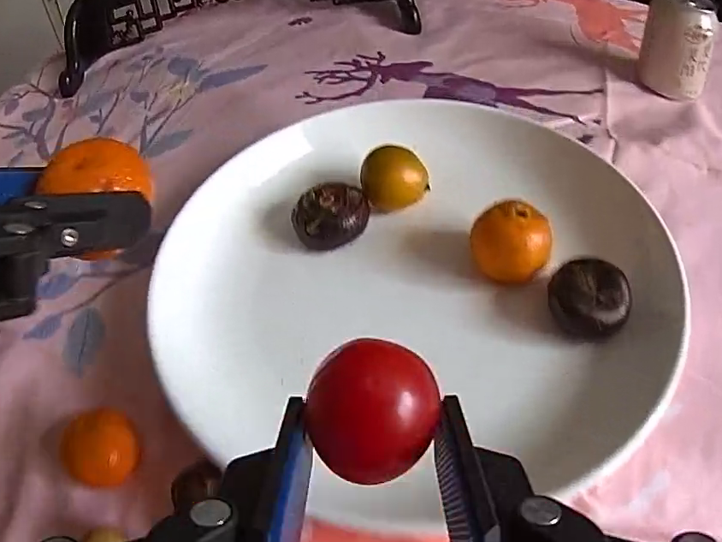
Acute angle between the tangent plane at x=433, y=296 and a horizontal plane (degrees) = 0°
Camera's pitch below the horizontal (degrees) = 48°
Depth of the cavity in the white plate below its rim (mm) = 28 mm
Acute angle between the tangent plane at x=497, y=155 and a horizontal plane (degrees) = 32°
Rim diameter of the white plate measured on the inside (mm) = 243 mm
